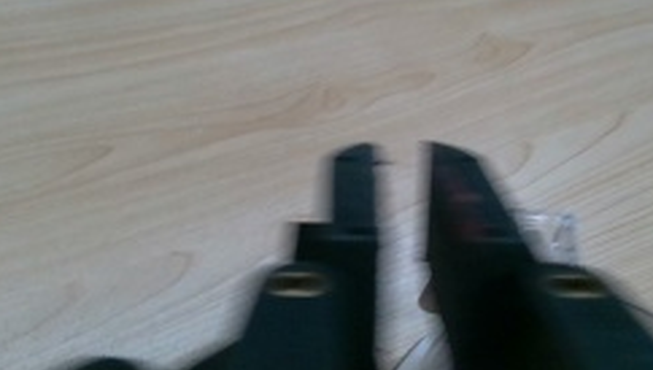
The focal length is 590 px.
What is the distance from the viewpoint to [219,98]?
276mm

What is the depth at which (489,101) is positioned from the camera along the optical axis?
29.5 centimetres

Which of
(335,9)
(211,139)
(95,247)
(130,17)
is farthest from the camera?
(335,9)

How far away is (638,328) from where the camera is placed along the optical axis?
2.55 inches

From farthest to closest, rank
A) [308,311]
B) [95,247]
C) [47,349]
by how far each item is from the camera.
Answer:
[95,247] → [47,349] → [308,311]

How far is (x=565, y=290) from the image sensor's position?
0.237ft

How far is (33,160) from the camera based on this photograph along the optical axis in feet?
0.807

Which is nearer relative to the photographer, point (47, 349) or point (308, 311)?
point (308, 311)

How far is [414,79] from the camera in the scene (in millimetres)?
298

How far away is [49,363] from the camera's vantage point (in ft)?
0.661

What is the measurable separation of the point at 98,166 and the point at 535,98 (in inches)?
8.45

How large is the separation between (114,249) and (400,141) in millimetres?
133

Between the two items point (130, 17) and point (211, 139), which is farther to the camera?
point (130, 17)

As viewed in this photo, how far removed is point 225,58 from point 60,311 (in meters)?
0.142

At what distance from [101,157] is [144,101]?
0.117 ft

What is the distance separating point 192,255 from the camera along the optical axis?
22.9 centimetres

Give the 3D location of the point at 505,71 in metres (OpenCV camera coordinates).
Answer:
(0.097, -0.061, 0.310)

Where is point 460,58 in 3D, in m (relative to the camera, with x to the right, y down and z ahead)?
(0.072, -0.069, 0.311)

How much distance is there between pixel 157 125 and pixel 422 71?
0.136m

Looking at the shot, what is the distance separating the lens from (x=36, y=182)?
241 millimetres

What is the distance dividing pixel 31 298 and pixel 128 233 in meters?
0.040

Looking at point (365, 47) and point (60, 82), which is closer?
point (60, 82)

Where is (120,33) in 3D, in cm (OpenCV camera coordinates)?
(-10.4, -7.7, 29.4)
